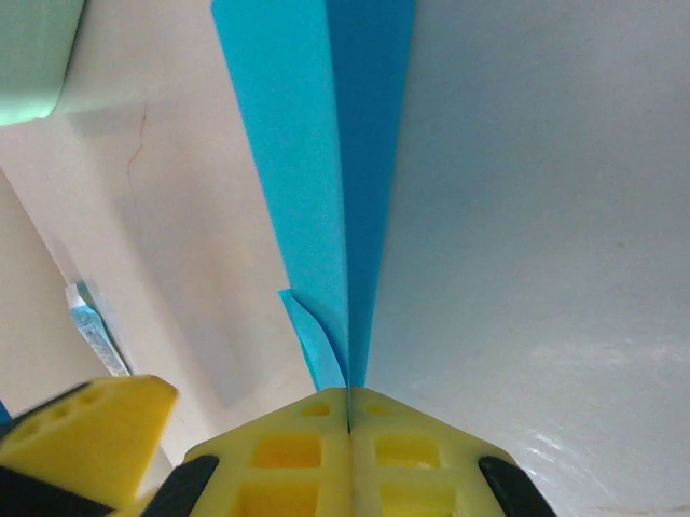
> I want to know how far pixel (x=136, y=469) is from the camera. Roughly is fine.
18 cm.
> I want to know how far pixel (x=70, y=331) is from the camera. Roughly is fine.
62 cm.
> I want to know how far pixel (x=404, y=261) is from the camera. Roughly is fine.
14 cm.
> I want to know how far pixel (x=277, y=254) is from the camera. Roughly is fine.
19 cm.
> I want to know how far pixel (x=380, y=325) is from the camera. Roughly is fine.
16 cm.
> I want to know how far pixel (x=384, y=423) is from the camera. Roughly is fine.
7 cm.
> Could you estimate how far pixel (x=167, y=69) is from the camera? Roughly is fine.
19 cm.
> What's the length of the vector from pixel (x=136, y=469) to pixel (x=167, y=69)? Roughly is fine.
17 cm.
